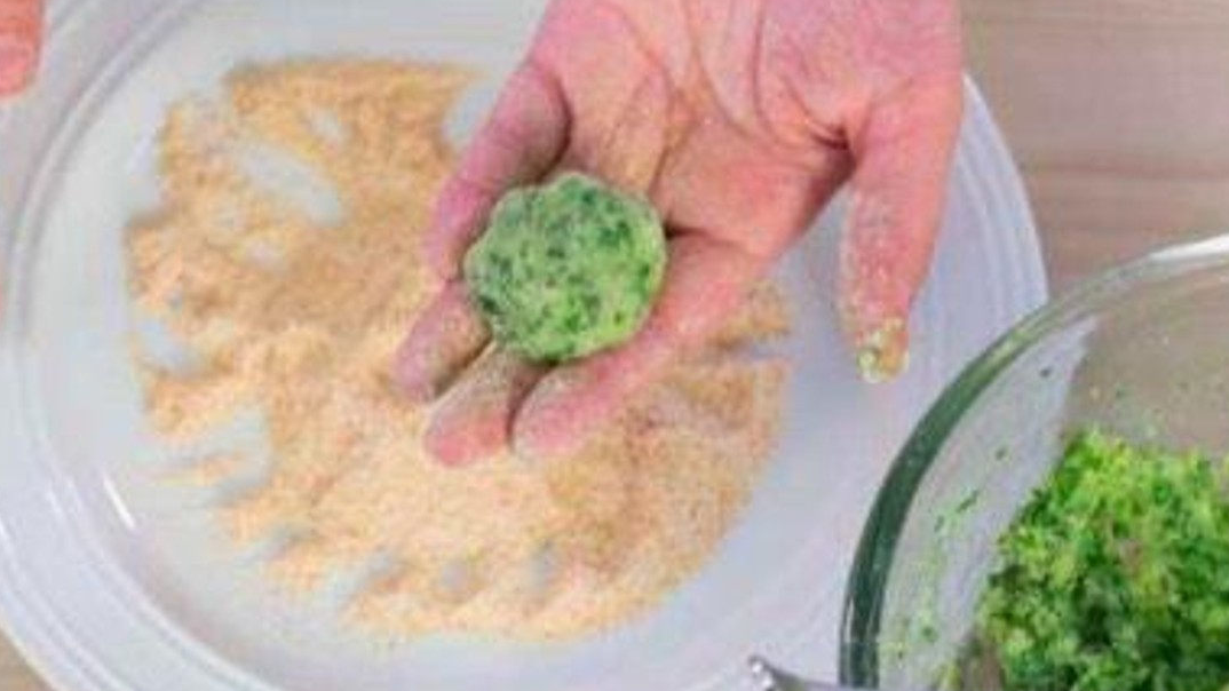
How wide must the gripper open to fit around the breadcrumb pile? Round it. 6 in.
